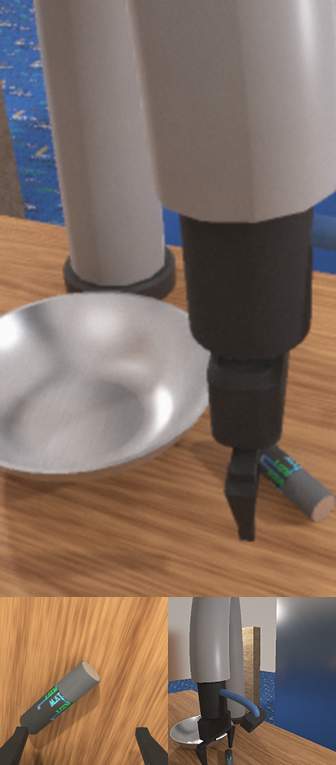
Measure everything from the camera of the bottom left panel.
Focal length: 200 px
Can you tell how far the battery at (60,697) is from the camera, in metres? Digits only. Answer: 0.128
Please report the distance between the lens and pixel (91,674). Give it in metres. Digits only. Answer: 0.123
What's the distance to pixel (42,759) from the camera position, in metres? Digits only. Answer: 0.180
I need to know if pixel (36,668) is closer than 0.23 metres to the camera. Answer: Yes
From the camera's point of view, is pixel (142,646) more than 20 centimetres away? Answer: No
